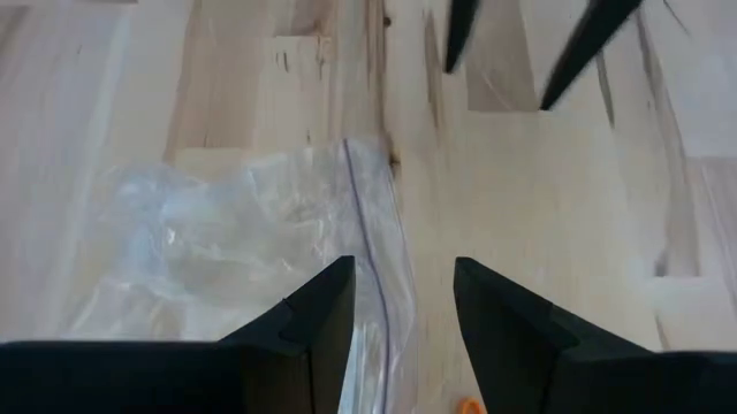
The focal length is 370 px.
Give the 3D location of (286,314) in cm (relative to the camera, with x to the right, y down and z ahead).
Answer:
(-1.6, 1.9, 6.9)

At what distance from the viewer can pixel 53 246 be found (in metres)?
0.200

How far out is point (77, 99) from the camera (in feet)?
0.749

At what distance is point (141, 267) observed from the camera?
0.649 ft

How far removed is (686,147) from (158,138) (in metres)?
0.322

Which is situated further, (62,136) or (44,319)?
(62,136)

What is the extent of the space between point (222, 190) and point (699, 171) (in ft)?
0.930

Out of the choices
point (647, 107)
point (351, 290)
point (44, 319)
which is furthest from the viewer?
point (647, 107)

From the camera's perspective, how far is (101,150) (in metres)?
0.218

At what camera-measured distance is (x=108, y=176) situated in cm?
21.3

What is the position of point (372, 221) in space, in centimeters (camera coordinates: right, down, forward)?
(0.0, 0.6, 20.9)

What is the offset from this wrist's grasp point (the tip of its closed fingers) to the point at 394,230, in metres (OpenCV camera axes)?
(0.002, -0.008, 0.098)

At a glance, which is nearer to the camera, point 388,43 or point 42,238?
point 42,238

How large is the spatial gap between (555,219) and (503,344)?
0.159 m

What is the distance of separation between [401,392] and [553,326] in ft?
0.453

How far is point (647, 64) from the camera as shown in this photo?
0.811 feet

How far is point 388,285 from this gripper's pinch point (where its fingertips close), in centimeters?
9.1

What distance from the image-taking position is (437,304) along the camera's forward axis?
196mm

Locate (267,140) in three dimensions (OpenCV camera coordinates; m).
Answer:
(-0.062, -0.042, 0.223)

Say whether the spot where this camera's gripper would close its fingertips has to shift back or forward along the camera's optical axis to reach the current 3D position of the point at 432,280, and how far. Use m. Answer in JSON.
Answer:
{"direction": "forward", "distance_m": 0.090}

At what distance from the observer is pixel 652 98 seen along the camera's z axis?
0.239 m

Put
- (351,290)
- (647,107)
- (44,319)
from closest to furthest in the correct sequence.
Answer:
(351,290) → (44,319) → (647,107)

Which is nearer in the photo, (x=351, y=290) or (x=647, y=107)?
(x=351, y=290)

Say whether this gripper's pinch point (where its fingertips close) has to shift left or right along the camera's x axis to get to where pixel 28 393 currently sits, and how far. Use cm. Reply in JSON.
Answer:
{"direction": "left", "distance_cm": 4.3}

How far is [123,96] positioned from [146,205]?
7.7cm

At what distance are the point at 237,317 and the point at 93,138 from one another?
0.141 meters

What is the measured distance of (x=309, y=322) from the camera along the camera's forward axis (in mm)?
66
